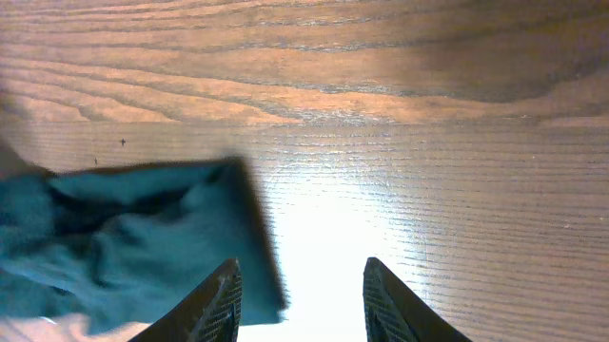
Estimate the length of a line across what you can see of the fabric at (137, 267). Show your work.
Actual size: about 14.0 cm
Endpoints: (132, 171), (141, 321)
Apparent size = sqrt((141 - 132)^2 + (321 - 171)^2) = 150 px
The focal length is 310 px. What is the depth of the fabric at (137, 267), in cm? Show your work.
Distance from the camera = focal length * actual size / apparent size = 310 * 14.0 / 150 = 28.9 cm
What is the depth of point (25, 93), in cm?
28.8
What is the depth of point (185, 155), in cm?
24.3
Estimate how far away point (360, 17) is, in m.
0.189
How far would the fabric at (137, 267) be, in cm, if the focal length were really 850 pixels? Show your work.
Distance from the camera = focal length * actual size / apparent size = 850 * 14.0 / 150 = 79.3 cm
